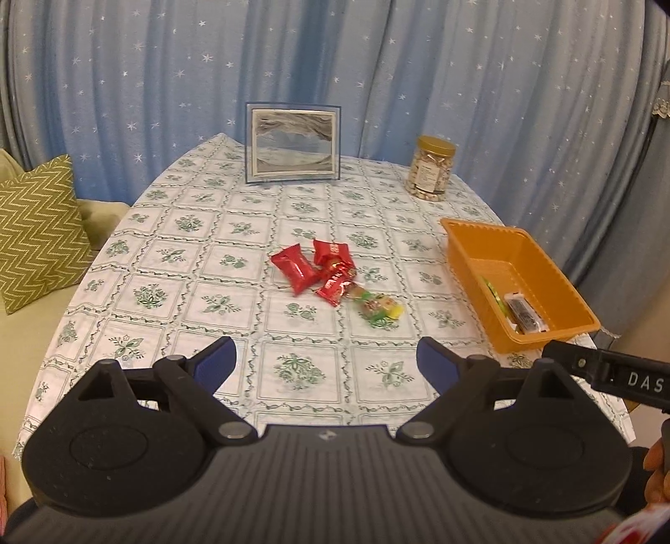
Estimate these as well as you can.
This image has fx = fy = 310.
### i need the depth for the spot at pixel (502, 107)
approximately 0.862 meters

### How much distance separates the camera from the spot at pixel (417, 134)?
approximately 0.915 meters

### How far away does the spot at pixel (436, 232) sit from the point where this was shot?
approximately 0.596 meters

